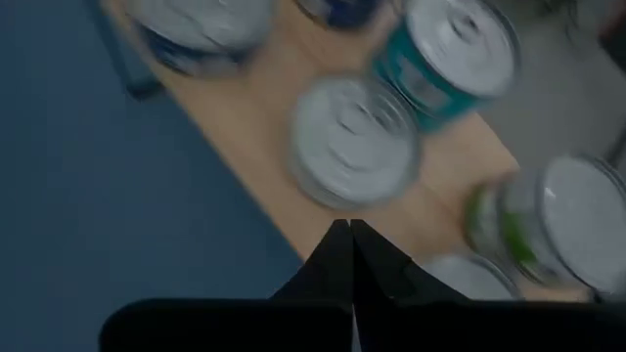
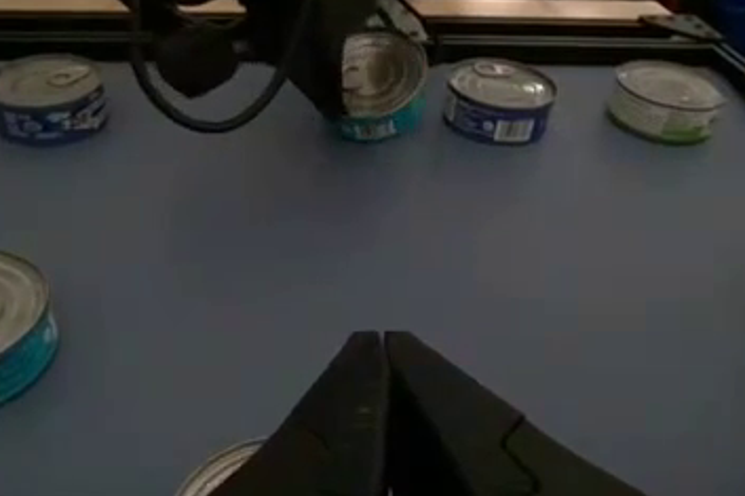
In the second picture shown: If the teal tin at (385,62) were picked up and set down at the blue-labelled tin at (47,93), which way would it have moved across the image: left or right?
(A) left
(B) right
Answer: A
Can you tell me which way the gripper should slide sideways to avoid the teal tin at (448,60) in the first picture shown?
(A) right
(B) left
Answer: B
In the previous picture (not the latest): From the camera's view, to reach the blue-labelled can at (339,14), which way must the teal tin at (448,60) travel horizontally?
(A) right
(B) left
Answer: B
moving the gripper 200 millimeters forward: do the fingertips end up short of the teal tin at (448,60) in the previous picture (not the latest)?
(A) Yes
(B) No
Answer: B
